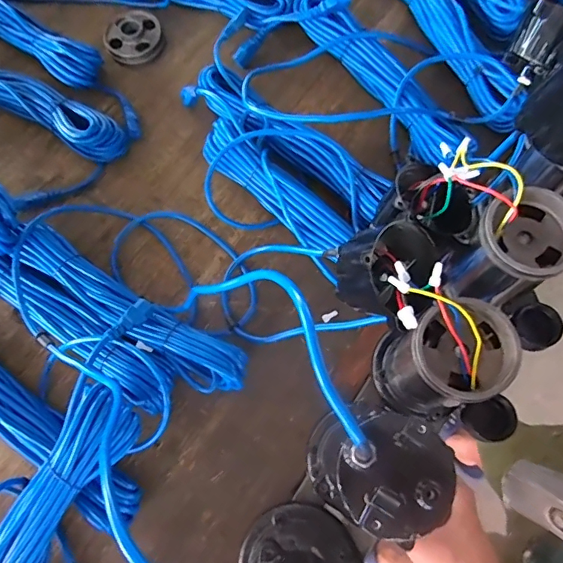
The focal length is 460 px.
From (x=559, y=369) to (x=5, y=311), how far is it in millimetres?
1425

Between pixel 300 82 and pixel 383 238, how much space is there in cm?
34.9

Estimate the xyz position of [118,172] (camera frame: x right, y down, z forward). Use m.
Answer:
(-0.240, -0.161, 0.687)

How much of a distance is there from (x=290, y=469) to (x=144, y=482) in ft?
0.570

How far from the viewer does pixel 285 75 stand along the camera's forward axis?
729 mm

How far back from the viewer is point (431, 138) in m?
0.634

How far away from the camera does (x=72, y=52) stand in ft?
2.239

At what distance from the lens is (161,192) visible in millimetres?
677

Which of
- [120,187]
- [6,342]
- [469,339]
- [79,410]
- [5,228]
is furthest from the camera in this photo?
[120,187]

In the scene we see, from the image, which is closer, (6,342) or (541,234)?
(541,234)

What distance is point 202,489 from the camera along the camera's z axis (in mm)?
543

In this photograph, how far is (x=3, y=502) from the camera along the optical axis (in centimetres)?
55.8

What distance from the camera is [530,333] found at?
63.0 centimetres

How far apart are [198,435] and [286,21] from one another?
2.017ft

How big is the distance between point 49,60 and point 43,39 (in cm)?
3.2

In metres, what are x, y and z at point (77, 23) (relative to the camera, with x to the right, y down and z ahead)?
(-0.332, -0.420, 0.768)

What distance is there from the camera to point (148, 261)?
63.7cm

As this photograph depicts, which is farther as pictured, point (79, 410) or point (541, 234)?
point (79, 410)

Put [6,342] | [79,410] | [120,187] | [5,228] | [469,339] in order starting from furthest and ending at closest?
[120,187], [6,342], [5,228], [79,410], [469,339]

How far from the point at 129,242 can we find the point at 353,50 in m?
0.431

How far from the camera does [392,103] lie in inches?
26.55

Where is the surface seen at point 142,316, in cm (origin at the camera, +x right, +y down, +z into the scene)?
(-16.2, 4.1, 53.7)
